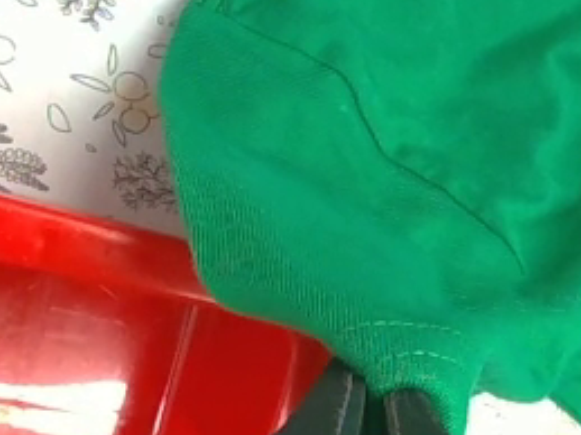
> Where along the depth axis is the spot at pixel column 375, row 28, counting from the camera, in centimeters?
I'd estimate 28.5cm.
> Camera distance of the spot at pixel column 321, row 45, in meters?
I'd estimate 0.276m.
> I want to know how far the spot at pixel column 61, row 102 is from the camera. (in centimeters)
Looks like 26.3cm.
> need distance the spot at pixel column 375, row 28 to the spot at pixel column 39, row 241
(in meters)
That's roughly 0.140m.
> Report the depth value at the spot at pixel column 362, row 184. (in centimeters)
I'd estimate 26.2cm.
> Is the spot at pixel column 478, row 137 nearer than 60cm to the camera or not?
yep
